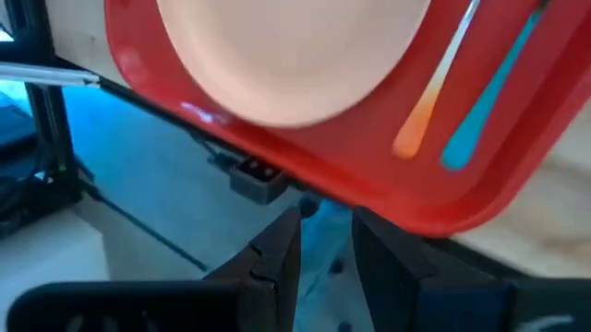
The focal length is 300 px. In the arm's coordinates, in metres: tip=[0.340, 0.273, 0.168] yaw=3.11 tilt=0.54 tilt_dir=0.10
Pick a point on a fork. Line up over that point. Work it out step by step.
Fork: at (420, 124)
Spot straight below the gripper: (422, 116)
Offset right in the picture: about 0.000 m
Offset up in the picture: about -0.007 m
Picture right, in the arm's axes = (cos(yaw), sin(yaw)) = (cos(3.11), sin(3.11)) = (-1.000, 0.032)
Picture up, in the arm's axes = (-sin(yaw), cos(yaw)) = (-0.032, -1.000)
Move = offset right * picture right + offset up * picture up = 0.000 * (-1.000, 0.032) + (-0.007) * (-0.032, -1.000) = (0.000, 0.007) m
Goal = tip + move = (0.340, 0.273) + (0.000, 0.007) = (0.340, 0.280) m
Length of the move = sqrt(0.000^2 + 0.007^2) = 0.007 m
Lined up before moving (within 0.02 m)? 0.007 < 0.02, so yes
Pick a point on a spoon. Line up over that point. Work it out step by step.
Spoon: at (486, 101)
Spot straight below the gripper: (422, 116)
Offset right in the picture: about 0.043 m
Offset up in the picture: about 0.016 m
Picture right, in the arm's axes = (cos(yaw), sin(yaw)) = (cos(3.11), sin(3.11)) = (-1.000, 0.032)
Picture up, in the arm's axes = (-sin(yaw), cos(yaw)) = (-0.032, -1.000)
Move = offset right * picture right + offset up * picture up = 0.043 * (-1.000, 0.032) + 0.016 * (-0.032, -1.000) = (-0.044, -0.015) m
Goal = tip + move = (0.340, 0.273) + (-0.044, -0.015) = (0.296, 0.258) m
Length of the move = sqrt((-0.044)^2 + (-0.015)^2) = 0.046 m
Lined up before moving (within 0.02 m)? 0.046 >= 0.02, so no
